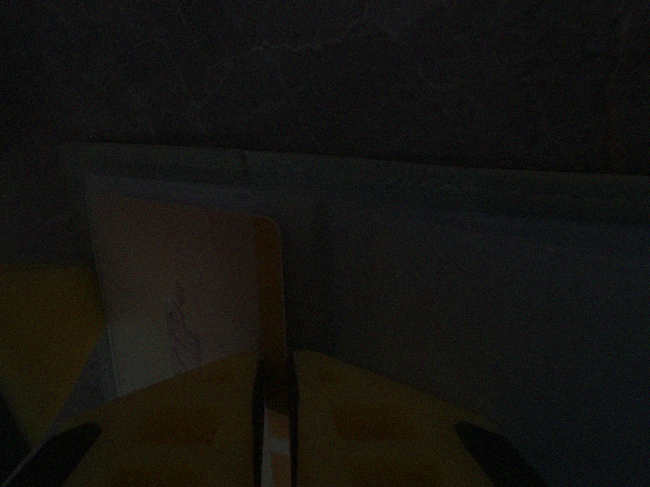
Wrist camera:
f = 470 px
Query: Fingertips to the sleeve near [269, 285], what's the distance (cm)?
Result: 1.8
